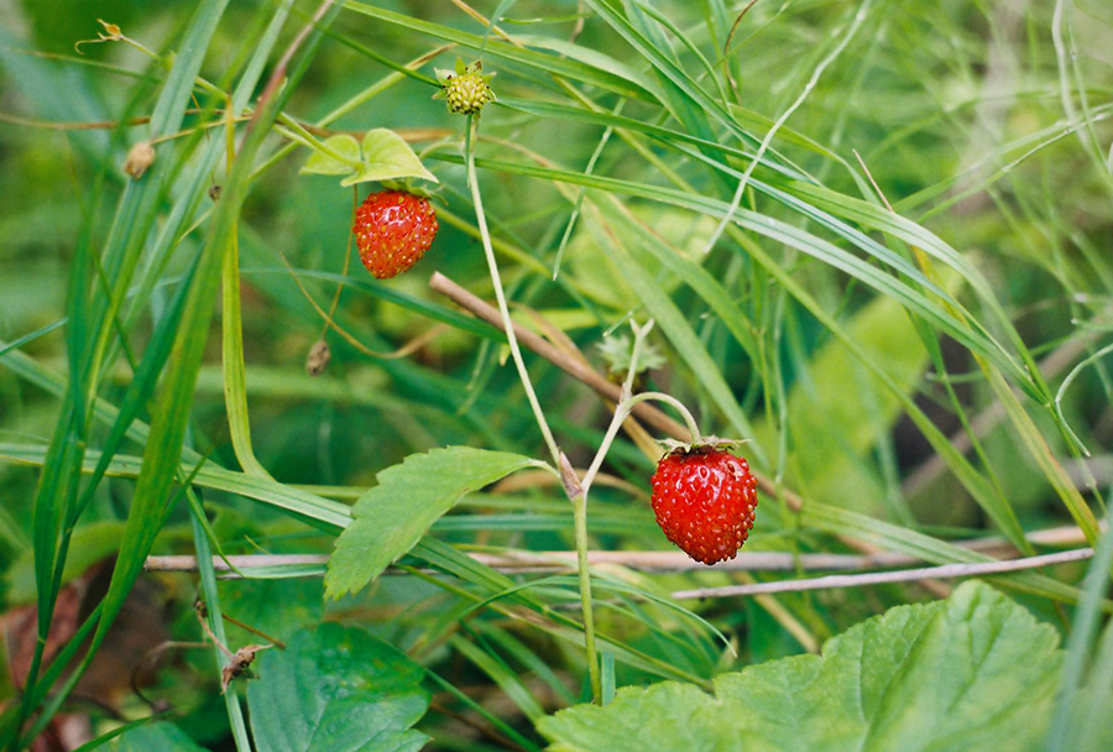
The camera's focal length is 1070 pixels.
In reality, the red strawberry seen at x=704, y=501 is 1.3 cm wide.
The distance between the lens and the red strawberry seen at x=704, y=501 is 13.0 cm.
